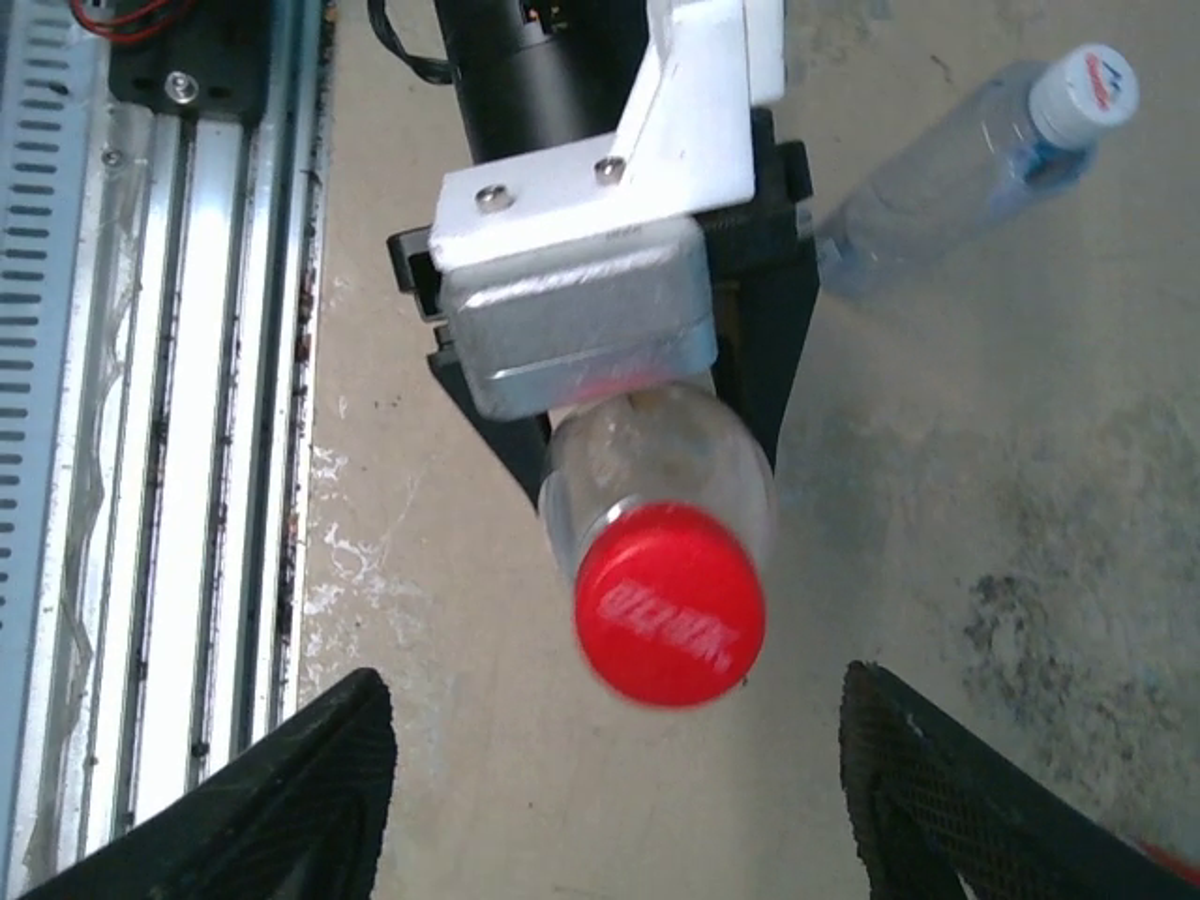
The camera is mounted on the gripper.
Which way should a wrist camera swing, right or left, to re-center its view from the bottle located at (1019,141) to the red cap located at (668,591)?
Left
Measured horizontally, which is nearer the right border of the photo: the bottle located at (1019,141) or the red cap located at (668,591)?
The bottle
